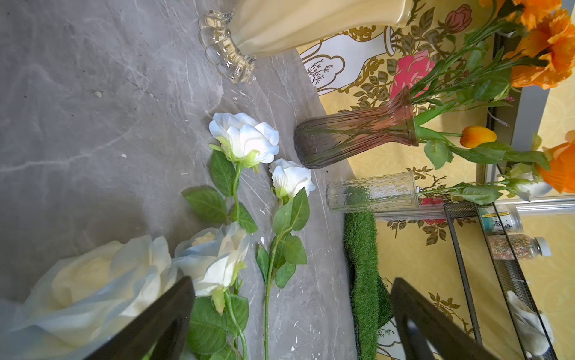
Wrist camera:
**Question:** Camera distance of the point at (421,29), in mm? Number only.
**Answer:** 447

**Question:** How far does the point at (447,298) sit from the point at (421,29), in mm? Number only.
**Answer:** 750

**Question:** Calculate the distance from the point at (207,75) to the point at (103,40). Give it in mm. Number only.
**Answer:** 105

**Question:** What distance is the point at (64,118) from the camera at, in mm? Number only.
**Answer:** 149

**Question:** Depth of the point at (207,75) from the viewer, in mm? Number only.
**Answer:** 264

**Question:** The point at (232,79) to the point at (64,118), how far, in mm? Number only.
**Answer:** 195

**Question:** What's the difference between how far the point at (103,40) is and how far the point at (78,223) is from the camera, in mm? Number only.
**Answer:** 29

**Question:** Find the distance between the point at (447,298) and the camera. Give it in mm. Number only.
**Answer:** 658

